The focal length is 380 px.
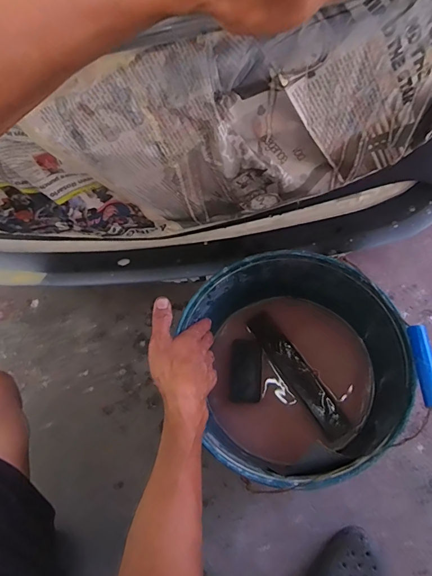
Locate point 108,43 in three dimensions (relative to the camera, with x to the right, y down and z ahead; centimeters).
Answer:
(-6.0, -13.8, 21.4)

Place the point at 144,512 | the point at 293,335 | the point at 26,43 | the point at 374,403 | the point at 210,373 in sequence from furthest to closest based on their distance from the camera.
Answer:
the point at 293,335, the point at 374,403, the point at 210,373, the point at 144,512, the point at 26,43

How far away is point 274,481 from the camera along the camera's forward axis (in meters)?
0.446

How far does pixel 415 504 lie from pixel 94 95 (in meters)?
0.804

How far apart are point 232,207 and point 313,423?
14.12 inches

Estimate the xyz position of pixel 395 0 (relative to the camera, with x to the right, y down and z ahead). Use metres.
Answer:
(0.144, -0.230, 0.306)

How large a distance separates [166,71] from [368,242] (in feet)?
1.528

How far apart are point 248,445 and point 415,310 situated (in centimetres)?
46.6

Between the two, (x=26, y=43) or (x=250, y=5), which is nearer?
(x=26, y=43)

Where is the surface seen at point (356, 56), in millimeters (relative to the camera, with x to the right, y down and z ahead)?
(120, -197, 325)

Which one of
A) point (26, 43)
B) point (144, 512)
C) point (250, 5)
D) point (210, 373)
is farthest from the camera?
point (210, 373)

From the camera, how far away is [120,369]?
0.867 metres

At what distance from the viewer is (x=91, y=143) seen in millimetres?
354

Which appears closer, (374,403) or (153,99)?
(153,99)

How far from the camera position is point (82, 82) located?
30.8 centimetres

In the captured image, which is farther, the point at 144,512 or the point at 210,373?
the point at 210,373

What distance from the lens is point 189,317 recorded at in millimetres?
546

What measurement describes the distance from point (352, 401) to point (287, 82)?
454 millimetres

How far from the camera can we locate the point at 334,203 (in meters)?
0.668

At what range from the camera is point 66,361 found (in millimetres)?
891

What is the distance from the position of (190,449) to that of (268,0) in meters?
0.404

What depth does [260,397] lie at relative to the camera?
24.65 inches

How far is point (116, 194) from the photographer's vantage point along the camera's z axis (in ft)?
1.550
